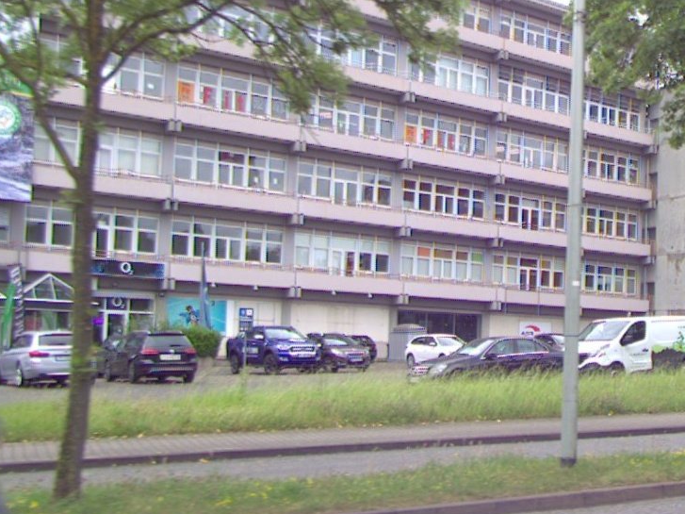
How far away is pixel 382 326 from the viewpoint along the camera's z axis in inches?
2422

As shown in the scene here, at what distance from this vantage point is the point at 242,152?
58008 mm

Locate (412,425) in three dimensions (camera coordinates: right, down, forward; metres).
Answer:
(1.20, 2.80, 15.93)

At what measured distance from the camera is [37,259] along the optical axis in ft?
169

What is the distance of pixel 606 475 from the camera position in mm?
9192

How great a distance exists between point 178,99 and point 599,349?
35681 mm

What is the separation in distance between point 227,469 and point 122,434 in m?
4.67

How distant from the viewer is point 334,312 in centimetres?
6008

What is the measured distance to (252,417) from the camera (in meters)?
16.2

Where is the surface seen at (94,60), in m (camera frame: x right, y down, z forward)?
(-2.08, -1.61, 8.64)

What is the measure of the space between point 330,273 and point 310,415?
42.2m

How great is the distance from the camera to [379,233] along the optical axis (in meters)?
61.8

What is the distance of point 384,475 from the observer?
365 inches

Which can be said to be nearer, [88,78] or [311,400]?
[88,78]

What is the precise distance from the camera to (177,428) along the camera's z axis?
5.10m

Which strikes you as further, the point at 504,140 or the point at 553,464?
the point at 504,140

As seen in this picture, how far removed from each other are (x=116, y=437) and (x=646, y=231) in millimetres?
72236

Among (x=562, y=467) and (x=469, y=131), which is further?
(x=469, y=131)

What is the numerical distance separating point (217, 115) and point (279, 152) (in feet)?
15.4

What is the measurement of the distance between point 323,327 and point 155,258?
11.4m

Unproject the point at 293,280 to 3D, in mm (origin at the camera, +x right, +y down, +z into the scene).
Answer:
(-2831, 1416, 57520)

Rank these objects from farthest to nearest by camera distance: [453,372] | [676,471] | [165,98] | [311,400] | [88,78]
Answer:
[165,98] > [453,372] > [311,400] > [676,471] > [88,78]

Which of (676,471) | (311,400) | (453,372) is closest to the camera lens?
(676,471)
